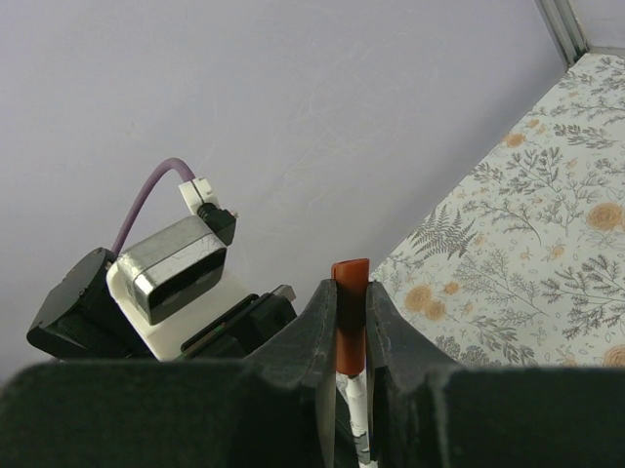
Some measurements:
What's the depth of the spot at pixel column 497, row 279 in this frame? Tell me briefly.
53.0 centimeters from the camera.
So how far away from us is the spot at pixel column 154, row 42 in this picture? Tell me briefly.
The depth is 54.3 centimeters.
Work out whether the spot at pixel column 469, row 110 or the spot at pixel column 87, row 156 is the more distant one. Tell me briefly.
I'd go with the spot at pixel column 469, row 110.
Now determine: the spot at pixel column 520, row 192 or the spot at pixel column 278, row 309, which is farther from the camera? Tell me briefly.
That's the spot at pixel column 520, row 192.
